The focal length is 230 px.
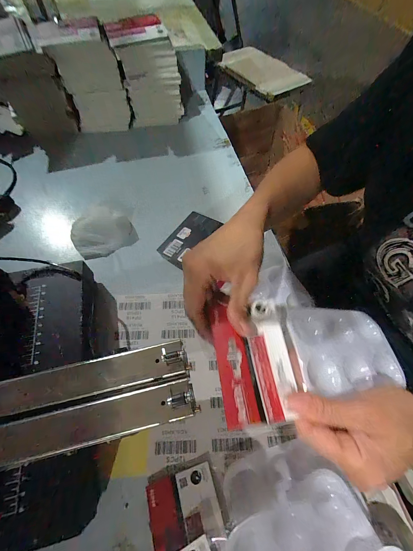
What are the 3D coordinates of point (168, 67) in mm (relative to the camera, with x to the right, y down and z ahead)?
(-72, -393, 442)

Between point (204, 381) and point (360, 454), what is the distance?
0.162m

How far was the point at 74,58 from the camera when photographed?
0.404m

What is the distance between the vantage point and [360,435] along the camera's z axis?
0.164m

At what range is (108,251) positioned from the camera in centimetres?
35.9

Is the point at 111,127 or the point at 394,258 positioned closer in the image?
the point at 394,258

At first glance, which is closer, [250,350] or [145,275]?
[250,350]

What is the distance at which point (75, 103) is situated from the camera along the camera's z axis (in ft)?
1.491

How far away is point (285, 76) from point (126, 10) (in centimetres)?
59.9

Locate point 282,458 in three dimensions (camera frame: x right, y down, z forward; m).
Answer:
(0.077, 0.185, 0.236)

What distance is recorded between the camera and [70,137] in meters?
0.497

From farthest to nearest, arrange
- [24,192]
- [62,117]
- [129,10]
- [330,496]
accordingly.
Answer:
[129,10] > [62,117] > [24,192] > [330,496]

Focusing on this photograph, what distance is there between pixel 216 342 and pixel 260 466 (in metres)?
0.142

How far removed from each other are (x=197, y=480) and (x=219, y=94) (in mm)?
1870

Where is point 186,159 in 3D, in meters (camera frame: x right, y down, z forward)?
(-0.041, -0.238, 0.482)

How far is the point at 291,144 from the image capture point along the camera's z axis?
82.5 centimetres

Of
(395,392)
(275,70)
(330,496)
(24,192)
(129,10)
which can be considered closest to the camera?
(395,392)

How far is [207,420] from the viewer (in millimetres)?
261

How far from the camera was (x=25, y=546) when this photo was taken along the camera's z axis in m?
0.179

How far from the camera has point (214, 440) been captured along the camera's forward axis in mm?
252

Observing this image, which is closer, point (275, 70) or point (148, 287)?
point (148, 287)

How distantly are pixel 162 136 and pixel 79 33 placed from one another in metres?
0.210

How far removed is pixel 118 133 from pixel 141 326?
44.8cm
